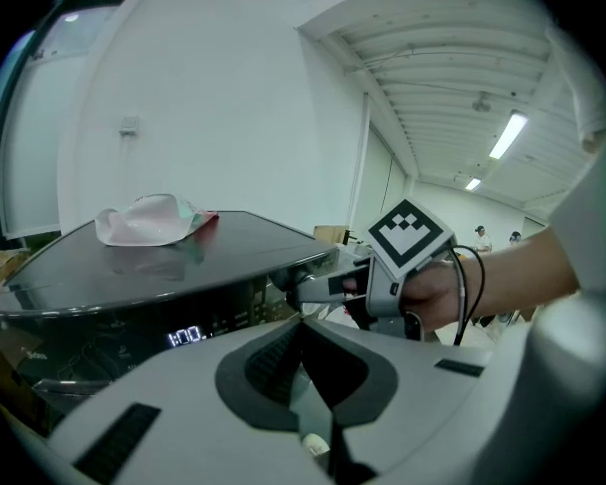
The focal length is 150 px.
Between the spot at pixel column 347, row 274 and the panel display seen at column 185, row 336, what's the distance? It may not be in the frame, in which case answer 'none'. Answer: Roughly 17.9cm.
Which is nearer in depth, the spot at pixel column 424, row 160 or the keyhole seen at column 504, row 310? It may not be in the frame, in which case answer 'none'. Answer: none
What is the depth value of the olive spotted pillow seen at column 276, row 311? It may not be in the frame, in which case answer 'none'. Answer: none
